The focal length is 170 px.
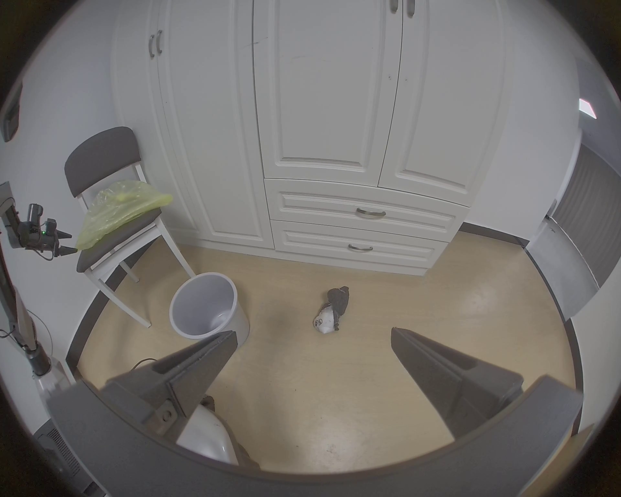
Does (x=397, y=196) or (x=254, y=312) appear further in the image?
(x=254, y=312)

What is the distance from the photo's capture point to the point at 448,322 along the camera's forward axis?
61.3 centimetres

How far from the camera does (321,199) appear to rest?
1.929ft

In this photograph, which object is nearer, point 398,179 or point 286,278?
point 398,179

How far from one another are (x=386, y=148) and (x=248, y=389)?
0.90m

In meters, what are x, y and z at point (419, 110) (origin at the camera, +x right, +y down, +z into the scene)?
(0.303, -0.388, 0.329)

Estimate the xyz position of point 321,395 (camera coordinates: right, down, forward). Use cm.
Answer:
(3.7, 48.8, 44.9)

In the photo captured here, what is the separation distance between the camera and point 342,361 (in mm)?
534

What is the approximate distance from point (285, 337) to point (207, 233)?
2.209 feet

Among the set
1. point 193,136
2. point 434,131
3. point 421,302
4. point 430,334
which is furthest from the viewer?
point 421,302

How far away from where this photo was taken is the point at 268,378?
0.48 meters

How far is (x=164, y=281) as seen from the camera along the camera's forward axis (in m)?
0.74

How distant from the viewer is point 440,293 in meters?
0.73

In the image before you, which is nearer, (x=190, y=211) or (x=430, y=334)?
(x=430, y=334)

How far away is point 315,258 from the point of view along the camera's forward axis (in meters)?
0.83

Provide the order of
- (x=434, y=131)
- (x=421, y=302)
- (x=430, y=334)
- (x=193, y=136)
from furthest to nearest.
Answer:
1. (x=421, y=302)
2. (x=430, y=334)
3. (x=193, y=136)
4. (x=434, y=131)

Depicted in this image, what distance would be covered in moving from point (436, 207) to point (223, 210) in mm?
875

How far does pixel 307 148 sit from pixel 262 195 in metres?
0.25

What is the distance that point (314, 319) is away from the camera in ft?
2.06

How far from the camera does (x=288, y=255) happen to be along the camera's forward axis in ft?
2.80

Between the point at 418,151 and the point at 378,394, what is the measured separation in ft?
2.65

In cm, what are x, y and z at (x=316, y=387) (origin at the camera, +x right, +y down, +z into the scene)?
(2.0, 46.8, 46.9)

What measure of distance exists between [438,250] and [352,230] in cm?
42.9
